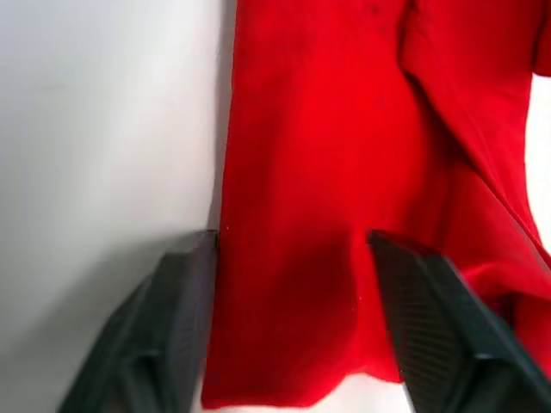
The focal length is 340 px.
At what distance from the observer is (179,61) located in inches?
3.94

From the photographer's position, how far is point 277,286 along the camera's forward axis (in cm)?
9.4

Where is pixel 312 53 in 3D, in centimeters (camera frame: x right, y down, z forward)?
(1.2, -4.8, 10.7)

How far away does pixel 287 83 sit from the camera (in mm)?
102

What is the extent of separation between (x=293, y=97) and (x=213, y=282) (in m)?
0.059

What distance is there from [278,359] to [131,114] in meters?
0.077

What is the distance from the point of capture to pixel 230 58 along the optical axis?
0.346 feet

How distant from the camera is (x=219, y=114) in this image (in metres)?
0.101

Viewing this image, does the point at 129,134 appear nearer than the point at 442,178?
Yes

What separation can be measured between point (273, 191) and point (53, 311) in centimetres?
6.3

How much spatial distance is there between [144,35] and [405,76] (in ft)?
0.336

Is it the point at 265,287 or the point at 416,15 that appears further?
the point at 416,15

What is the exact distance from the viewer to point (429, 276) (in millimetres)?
68

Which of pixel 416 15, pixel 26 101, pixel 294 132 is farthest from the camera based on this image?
pixel 416 15

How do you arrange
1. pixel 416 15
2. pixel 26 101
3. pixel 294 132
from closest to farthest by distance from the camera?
pixel 26 101 < pixel 294 132 < pixel 416 15

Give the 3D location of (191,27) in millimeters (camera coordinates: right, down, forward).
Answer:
(-25, -54, 102)

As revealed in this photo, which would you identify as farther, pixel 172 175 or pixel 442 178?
pixel 442 178

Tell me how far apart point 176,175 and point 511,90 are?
18.0 centimetres

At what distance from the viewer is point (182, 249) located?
8.7 cm

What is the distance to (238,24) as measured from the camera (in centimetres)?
10.3

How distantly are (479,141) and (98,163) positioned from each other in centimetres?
15.6

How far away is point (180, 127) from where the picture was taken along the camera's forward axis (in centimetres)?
9.7

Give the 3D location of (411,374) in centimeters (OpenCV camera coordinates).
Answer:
(3.0, 3.8, 7.4)
